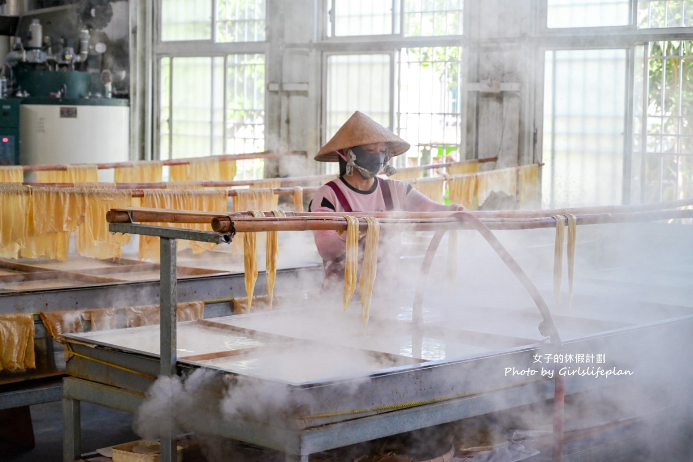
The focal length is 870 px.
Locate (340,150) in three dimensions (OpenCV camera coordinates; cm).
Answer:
(-3, -39, 416)

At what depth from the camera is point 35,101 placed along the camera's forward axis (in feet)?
33.2

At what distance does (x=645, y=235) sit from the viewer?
7566 mm

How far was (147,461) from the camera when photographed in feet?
10.2

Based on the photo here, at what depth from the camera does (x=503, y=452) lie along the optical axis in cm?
333

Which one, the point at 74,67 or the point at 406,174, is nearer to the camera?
the point at 406,174

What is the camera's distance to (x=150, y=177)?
25.3ft

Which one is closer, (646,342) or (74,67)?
(646,342)

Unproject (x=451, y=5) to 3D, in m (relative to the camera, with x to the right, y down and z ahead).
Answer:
(1.09, -2.35, 9.01)

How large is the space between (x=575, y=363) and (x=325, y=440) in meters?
1.18

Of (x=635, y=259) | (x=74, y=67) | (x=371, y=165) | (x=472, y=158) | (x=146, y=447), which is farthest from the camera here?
(x=74, y=67)

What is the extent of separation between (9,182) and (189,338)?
2461 mm

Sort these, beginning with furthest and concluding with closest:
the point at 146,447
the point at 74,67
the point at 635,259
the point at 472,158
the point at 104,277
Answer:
1. the point at 74,67
2. the point at 472,158
3. the point at 635,259
4. the point at 104,277
5. the point at 146,447

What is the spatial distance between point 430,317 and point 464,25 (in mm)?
5341

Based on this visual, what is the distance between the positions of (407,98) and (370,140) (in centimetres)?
558

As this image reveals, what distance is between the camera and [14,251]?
5293mm

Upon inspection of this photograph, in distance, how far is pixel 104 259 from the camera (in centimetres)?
612

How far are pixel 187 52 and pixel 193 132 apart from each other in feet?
3.34

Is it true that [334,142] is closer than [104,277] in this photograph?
Yes

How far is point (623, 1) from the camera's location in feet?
25.9

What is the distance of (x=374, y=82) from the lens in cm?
967

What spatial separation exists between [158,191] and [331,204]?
5.73 ft

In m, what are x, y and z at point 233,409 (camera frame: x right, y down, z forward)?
(-0.36, 0.57, 2.76)
